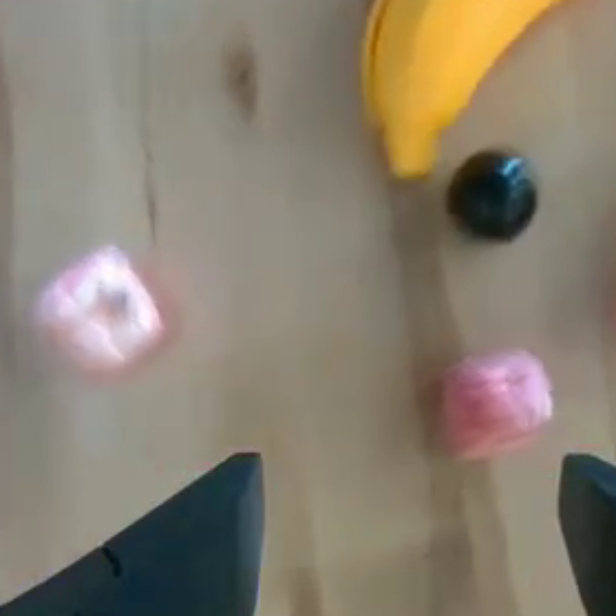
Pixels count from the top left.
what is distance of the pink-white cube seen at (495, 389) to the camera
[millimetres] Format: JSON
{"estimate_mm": 181}
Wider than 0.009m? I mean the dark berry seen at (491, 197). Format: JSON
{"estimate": true}
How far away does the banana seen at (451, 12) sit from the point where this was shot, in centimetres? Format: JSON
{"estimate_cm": 16.9}
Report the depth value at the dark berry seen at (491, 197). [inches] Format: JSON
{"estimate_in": 7.1}
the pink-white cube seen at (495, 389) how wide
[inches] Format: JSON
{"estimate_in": 1.1}
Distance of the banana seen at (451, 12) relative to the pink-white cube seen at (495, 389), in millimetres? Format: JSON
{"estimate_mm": 91}
